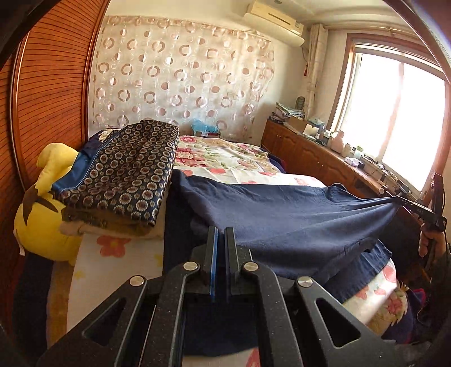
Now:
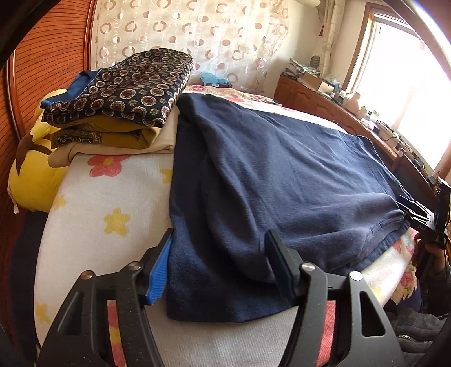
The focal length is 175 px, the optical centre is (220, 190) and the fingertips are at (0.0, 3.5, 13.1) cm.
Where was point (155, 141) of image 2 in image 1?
[149, 230]
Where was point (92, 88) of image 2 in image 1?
[92, 171]
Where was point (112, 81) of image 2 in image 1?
[109, 164]
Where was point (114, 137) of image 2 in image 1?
[116, 225]
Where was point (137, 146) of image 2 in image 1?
[136, 234]
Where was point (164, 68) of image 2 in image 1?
[153, 155]
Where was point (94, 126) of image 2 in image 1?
[99, 215]
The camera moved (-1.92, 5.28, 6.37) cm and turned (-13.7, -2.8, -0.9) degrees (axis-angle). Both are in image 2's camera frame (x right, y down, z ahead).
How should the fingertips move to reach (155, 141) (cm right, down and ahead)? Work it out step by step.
Match in image 1: (149, 230)
Lens distortion: too large to triangulate
Estimated depth ≈ 17.7 cm
Right of the camera ≈ -7.2 cm
Down from the camera ≈ -5.4 cm
From the fingertips = (right, down, depth) − fingertips = (-7.2, -5.4, 17.7) − (0.0, 3.5, 13.1) = (-7.2, -8.9, 4.6) cm
Between the fingers? no
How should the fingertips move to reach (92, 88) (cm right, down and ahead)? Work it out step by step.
Match in image 1: (92, 171)
Lens distortion: too large to triangulate
Estimated depth ≈ 15.8 cm
Right of the camera ≈ -17.7 cm
Down from the camera ≈ -14.0 cm
From the fingertips = (right, down, depth) − fingertips = (-17.7, -14.0, 15.8) − (0.0, 3.5, 13.1) = (-17.7, -17.5, 2.7) cm
Between the fingers? no
